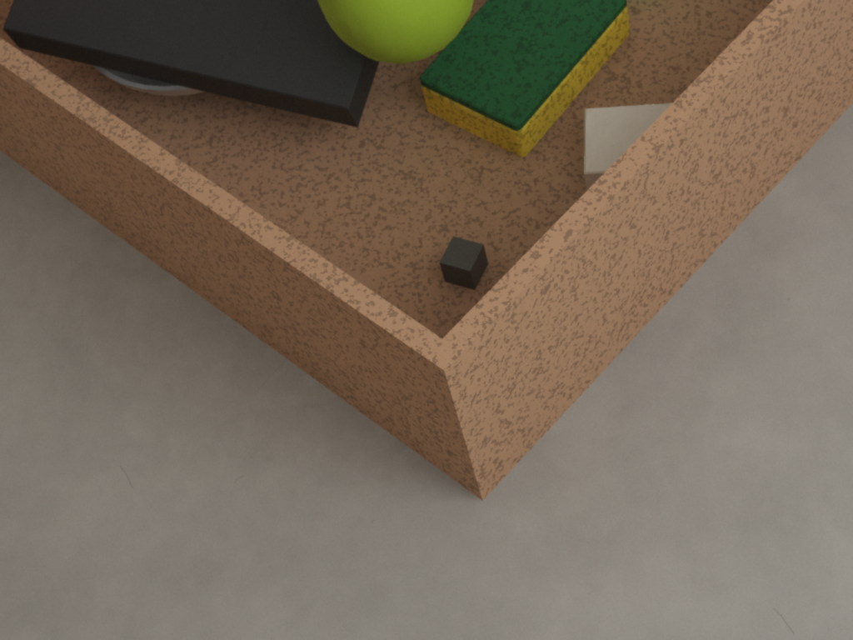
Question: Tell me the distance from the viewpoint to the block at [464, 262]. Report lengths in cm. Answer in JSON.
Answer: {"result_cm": 100.4}

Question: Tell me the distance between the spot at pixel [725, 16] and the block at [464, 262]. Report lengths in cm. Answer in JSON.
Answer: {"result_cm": 22.0}

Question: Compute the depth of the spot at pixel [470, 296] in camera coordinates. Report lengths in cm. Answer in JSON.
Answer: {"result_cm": 101.3}

